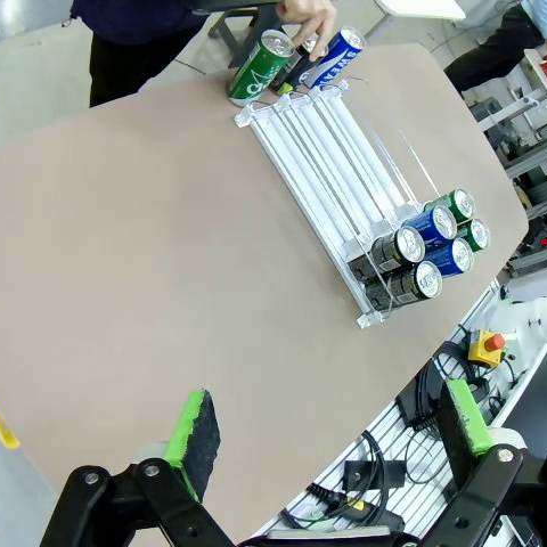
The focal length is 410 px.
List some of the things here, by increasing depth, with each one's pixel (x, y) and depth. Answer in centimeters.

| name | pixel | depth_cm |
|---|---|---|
| green soda can | [274, 48] | 49.9 |
| blue soda can | [437, 226] | 56.2 |
| blue soda can | [456, 258] | 56.6 |
| blue soda can | [348, 42] | 59.2 |
| green soda can | [459, 201] | 60.5 |
| green soda can | [475, 231] | 60.8 |
| yellow emergency stop box | [487, 348] | 89.9 |
| black stool | [264, 17] | 149.2 |

